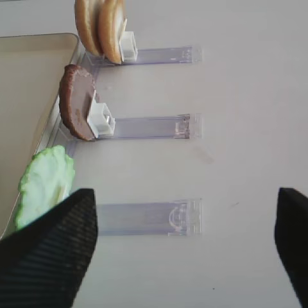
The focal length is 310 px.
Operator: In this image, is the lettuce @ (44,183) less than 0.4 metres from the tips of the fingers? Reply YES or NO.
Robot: YES
